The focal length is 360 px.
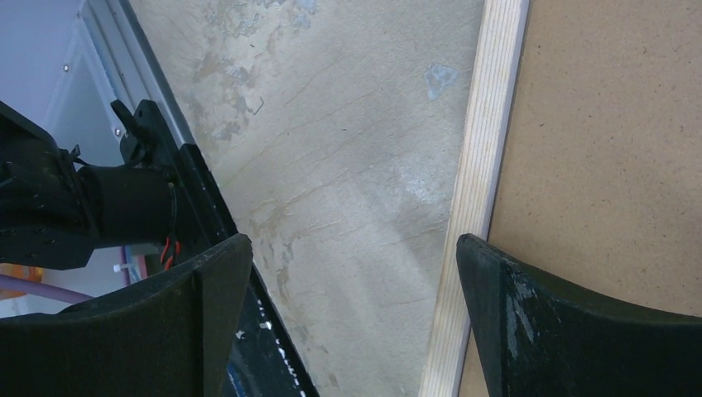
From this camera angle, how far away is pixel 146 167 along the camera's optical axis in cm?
32.6

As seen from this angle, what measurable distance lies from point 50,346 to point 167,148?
28.9 centimetres

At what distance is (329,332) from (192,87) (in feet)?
0.75

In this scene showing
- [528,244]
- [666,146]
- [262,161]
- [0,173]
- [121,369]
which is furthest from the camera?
[262,161]

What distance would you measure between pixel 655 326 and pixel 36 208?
0.912ft

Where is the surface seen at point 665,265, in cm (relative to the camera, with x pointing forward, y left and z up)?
(12.8, -11.0, -2.2)

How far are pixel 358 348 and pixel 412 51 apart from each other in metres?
0.17

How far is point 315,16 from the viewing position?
222mm

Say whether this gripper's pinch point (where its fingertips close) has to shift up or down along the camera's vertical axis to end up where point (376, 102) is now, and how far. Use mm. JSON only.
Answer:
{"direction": "up", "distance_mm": 72}

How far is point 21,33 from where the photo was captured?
40.7 centimetres

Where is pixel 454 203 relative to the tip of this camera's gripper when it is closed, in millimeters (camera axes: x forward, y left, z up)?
(14, -46, 16)

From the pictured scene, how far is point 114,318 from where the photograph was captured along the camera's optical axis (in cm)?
6.6

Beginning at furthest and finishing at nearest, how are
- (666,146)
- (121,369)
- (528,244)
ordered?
(528,244) > (666,146) > (121,369)

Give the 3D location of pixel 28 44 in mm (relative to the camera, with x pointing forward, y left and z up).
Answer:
(418, 387, 189)

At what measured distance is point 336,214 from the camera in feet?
0.72

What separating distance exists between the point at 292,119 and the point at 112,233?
15.7 centimetres

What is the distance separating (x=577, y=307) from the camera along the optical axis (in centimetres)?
7.3

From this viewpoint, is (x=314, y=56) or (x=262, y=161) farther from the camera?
(x=262, y=161)

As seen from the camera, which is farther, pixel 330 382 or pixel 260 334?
pixel 260 334

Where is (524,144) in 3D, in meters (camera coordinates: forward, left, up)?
(0.150, -0.070, 0.025)

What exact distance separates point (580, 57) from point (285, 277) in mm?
205

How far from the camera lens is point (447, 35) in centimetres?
17.5

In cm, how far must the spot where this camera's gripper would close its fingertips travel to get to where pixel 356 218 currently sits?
6.1

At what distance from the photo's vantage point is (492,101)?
0.503 ft

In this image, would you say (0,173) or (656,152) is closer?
(656,152)

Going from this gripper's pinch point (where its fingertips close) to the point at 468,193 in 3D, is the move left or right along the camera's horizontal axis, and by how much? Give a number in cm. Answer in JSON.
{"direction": "right", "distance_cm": 5.1}

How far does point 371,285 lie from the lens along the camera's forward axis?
8.12 inches
